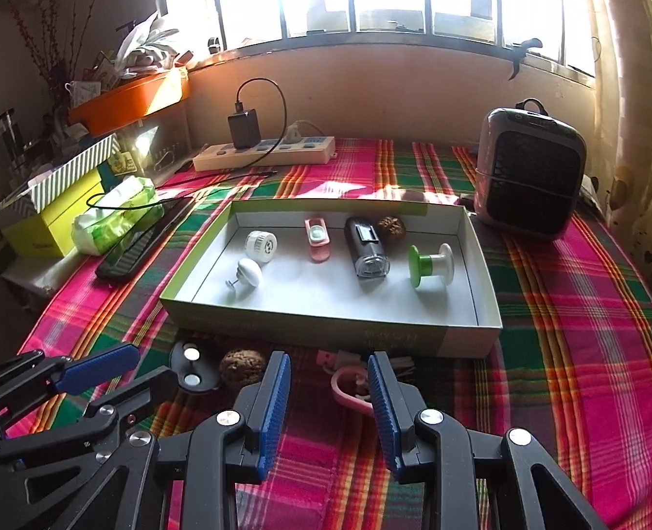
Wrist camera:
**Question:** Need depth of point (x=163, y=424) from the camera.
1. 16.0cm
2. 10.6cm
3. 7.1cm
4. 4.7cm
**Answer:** 1.

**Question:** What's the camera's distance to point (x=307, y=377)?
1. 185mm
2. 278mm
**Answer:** 1.

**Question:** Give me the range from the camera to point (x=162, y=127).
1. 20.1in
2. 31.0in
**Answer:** 1.

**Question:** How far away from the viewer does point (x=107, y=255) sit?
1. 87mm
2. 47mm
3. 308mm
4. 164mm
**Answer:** 3.

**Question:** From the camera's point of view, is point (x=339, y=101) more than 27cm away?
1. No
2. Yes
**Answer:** 2.

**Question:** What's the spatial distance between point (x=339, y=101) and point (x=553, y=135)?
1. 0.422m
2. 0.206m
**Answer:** 1.

